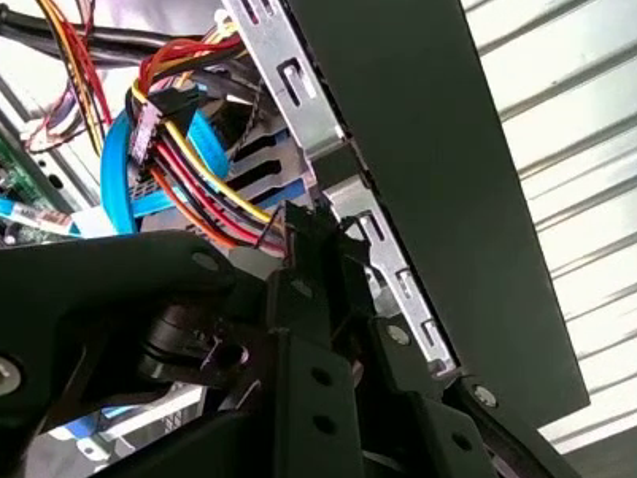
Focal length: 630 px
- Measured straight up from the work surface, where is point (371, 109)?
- 16.8 centimeters
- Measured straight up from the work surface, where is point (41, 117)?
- 0.0 centimeters
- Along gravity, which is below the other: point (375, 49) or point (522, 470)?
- point (375, 49)
